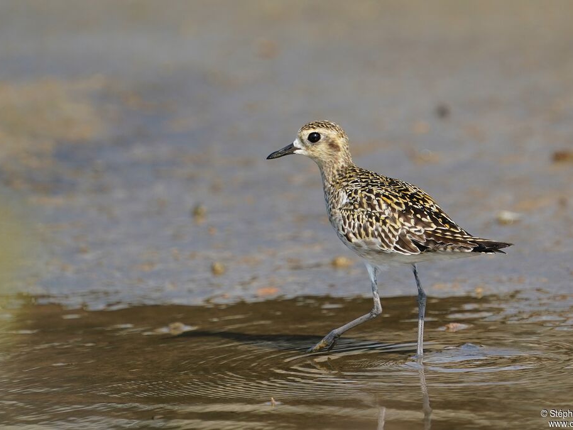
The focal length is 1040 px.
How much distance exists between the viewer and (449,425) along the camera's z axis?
607 cm

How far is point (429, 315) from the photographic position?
28.6 ft

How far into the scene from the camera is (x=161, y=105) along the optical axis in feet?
53.4

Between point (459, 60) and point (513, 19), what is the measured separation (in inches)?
84.8

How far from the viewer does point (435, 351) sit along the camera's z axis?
763 centimetres

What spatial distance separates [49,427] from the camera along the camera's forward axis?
21.2 ft

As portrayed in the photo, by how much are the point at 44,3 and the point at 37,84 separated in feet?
14.6

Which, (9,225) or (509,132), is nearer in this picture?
(9,225)

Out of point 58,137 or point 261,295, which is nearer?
point 261,295

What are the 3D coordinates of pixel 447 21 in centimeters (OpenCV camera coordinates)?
(289, -348, 1869)

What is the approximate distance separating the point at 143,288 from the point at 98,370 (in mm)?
2282

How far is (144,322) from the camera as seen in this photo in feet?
29.0

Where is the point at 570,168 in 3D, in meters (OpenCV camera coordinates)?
(3.37, -0.56, 12.33)

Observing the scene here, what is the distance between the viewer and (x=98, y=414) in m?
6.65

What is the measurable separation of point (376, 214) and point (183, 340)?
1.85 meters

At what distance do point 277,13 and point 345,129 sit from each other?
18.7 ft

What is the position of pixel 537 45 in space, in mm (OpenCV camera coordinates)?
(4241, -2861, 17533)

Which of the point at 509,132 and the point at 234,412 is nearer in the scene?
the point at 234,412

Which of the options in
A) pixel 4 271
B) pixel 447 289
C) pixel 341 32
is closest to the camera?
pixel 4 271

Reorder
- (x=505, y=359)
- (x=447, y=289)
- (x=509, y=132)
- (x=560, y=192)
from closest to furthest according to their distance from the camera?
(x=505, y=359)
(x=447, y=289)
(x=560, y=192)
(x=509, y=132)

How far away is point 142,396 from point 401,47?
12.1m

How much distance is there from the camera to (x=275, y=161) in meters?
13.7

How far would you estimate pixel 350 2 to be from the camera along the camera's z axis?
19.8 m
